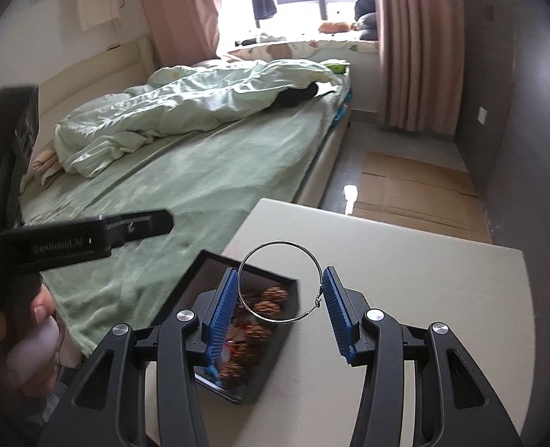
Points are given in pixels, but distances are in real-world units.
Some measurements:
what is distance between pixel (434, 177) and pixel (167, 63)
95.2 inches
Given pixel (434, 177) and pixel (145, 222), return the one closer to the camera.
pixel (145, 222)
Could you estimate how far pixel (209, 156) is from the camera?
19.6 inches
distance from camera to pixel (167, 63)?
64.4 inches
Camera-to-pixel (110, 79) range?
55.8 inches
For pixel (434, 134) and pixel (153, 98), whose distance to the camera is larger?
pixel (434, 134)
